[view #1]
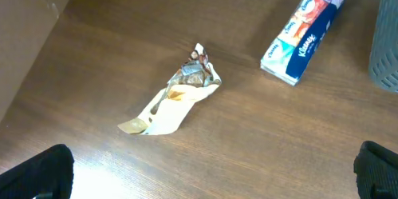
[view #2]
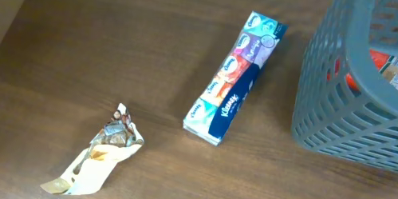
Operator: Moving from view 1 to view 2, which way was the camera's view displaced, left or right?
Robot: right
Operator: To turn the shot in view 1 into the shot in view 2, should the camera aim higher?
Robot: yes
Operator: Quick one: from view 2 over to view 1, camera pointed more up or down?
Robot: down
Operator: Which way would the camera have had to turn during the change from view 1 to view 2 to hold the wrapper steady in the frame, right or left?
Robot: left
